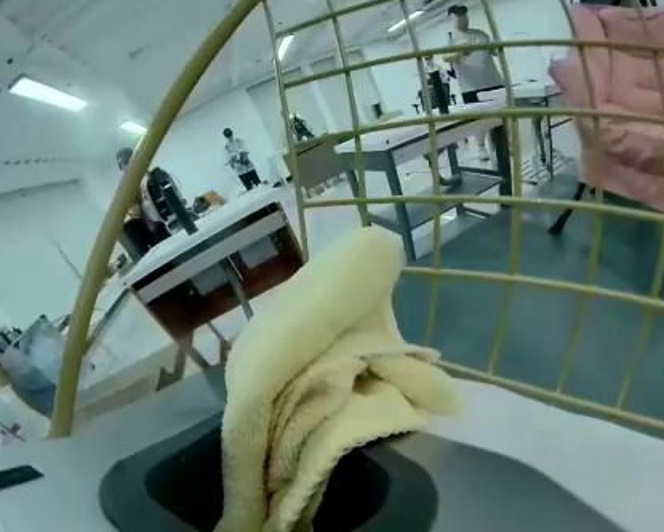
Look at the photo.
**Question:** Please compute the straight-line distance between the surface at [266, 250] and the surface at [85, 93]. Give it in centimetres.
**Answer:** Straight line: 346.8 centimetres.

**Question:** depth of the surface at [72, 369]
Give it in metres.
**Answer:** Depth: 0.085 metres.

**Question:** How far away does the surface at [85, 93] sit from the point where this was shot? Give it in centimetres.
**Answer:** The camera is 166.7 centimetres from the surface at [85, 93].

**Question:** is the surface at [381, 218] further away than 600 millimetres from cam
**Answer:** yes

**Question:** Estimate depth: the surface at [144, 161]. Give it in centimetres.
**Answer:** I'd say 11.5 centimetres.

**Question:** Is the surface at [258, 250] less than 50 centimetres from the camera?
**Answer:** no

